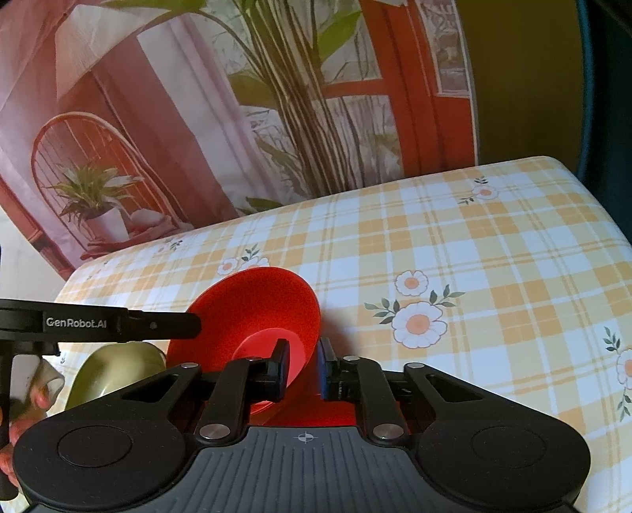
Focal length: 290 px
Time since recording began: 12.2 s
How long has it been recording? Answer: It has been recording for 12.2 seconds.
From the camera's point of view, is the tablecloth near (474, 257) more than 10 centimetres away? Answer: yes
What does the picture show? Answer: A black gripper reaches toward a red bowl and an olive-gold bowl on a yellow checked floral tablecloth, with a printed picture of a plant and chair behind.
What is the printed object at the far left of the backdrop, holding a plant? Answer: A wicker chair
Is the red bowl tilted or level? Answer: Tilted
